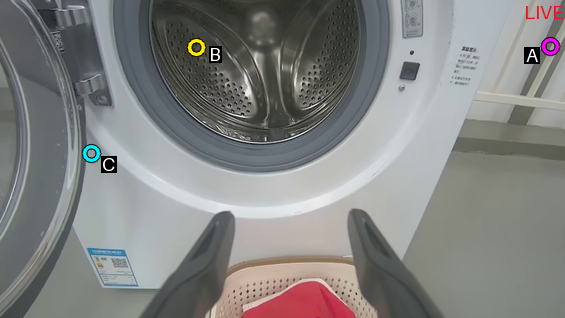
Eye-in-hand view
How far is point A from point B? I get 1.525 m.
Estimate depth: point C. It's roughly 0.413 m from the lens.
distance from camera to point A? Maybe 1.237 m.
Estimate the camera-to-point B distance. About 0.647 m from the camera.
